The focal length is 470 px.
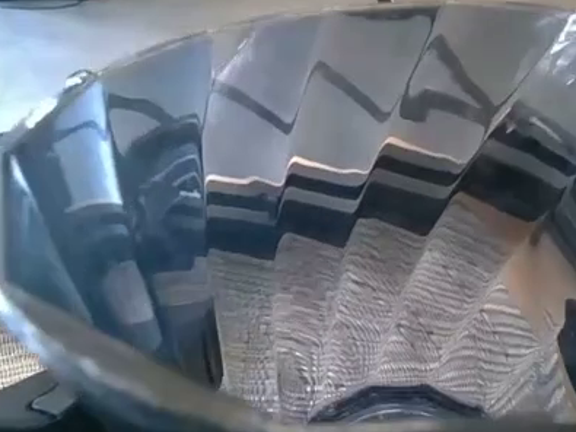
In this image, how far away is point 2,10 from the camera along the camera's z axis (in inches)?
90.61

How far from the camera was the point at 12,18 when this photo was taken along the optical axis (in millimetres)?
2253

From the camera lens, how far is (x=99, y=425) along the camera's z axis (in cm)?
6.9

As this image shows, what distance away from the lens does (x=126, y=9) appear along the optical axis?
2236 millimetres

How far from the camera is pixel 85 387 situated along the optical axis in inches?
2.63

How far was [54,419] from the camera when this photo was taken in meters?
0.060

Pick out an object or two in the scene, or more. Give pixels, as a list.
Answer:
- clear glass [314, 260]

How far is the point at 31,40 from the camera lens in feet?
6.916
